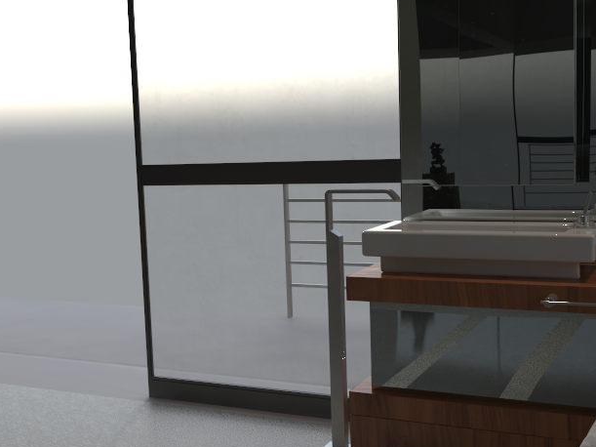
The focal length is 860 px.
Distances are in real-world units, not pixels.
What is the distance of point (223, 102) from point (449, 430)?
403 cm

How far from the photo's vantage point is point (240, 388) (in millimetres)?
3797

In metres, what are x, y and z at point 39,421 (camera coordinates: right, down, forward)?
(-1.12, 0.86, 3.70)

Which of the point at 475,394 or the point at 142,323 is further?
the point at 142,323

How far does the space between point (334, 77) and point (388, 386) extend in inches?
137

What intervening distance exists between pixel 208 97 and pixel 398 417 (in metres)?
4.04

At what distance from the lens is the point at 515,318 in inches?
109

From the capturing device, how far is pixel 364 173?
11.3 ft

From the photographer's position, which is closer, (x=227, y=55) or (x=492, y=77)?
(x=492, y=77)

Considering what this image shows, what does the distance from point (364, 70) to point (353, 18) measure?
36 cm

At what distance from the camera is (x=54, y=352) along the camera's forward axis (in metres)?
4.92

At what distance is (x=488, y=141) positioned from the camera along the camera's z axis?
314cm

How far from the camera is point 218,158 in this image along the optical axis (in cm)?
642

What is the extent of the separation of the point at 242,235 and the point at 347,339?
3087mm

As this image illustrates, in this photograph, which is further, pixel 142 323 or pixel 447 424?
pixel 142 323

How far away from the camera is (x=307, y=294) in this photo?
19.9 feet

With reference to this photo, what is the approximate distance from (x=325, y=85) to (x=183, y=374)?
417 centimetres

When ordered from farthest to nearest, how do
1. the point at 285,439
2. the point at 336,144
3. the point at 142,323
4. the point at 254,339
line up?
1. the point at 254,339
2. the point at 336,144
3. the point at 142,323
4. the point at 285,439

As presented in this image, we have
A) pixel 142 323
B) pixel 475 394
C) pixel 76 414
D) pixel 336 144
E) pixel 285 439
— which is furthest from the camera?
pixel 336 144

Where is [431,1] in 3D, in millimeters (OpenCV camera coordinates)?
(485, -807, 3190)

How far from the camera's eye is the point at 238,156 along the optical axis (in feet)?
21.0

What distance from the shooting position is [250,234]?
632 centimetres

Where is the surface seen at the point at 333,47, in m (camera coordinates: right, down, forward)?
(0.24, -1.21, 5.98)
